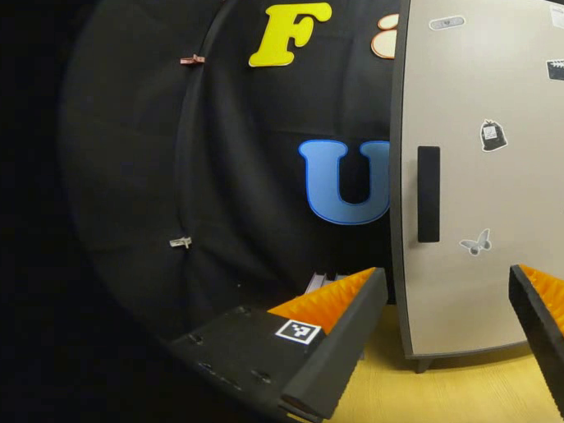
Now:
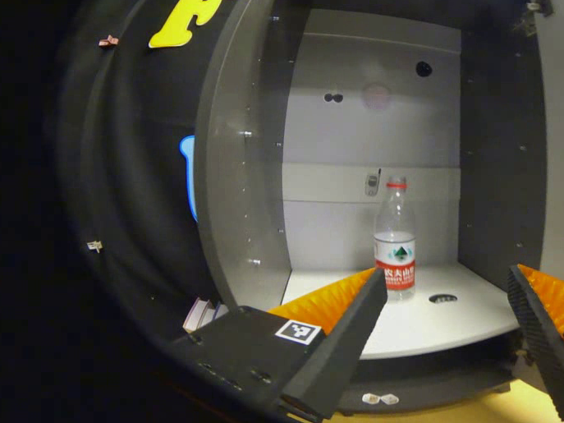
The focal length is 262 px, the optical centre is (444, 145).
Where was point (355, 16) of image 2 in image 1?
hidden
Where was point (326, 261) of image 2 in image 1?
hidden
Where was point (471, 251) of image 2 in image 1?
hidden
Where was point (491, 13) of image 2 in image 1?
hidden
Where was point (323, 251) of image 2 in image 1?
hidden
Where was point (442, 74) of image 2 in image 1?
hidden
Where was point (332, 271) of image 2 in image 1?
hidden
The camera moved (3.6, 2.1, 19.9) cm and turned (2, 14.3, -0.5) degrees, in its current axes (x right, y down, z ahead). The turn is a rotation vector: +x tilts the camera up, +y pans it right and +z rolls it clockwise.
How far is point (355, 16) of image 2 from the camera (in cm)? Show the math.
In image 1: hidden, so can't triangulate
Depth ≈ 48.9 cm
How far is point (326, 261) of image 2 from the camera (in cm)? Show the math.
In image 1: hidden, so can't triangulate
Depth ≈ 43.2 cm
